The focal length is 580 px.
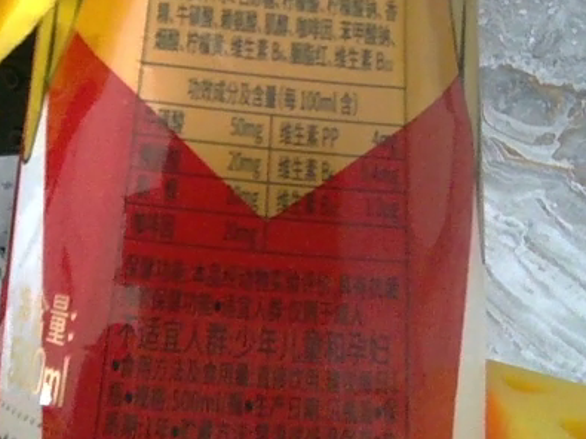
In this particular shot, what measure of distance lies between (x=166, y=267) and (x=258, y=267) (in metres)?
0.010

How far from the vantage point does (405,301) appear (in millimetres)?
70

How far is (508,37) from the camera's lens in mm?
336

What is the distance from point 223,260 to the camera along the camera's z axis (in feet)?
0.216

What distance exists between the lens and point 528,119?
0.319m

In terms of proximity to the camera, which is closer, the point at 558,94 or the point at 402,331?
the point at 402,331

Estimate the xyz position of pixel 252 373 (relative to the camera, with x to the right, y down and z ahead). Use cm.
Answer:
(-0.5, 1.7, 6.6)

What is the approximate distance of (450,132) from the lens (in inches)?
2.90

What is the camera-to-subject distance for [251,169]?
6.7cm

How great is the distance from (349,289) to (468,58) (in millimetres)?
34

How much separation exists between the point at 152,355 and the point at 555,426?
0.157ft

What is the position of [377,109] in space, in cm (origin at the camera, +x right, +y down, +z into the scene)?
(1.0, -1.3, 7.0)

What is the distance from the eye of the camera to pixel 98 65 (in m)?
0.066

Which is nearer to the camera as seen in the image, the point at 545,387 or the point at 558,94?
the point at 545,387

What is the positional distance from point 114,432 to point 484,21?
343 millimetres

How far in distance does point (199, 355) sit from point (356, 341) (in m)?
0.018

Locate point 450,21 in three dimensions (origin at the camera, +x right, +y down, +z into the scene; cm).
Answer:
(2.0, -2.5, 7.4)

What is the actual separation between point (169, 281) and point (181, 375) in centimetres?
1.0

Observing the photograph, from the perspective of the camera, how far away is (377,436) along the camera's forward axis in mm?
69

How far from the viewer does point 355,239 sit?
6.9 centimetres
